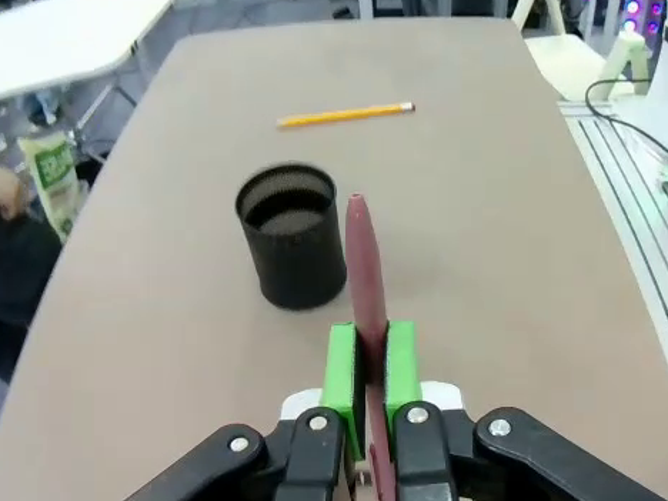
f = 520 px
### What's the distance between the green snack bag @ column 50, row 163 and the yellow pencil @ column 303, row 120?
~148.6 cm

